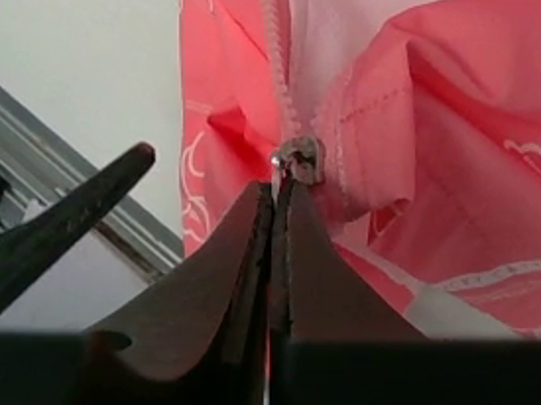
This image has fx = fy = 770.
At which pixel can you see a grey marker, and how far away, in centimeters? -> I can't find the grey marker in this picture.
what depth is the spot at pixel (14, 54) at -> Maybe 47.3 centimetres.
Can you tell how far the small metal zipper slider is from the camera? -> 16.7 centimetres, roughly.
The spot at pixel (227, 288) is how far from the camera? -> The camera is 9.3 centimetres from the spot at pixel (227, 288).
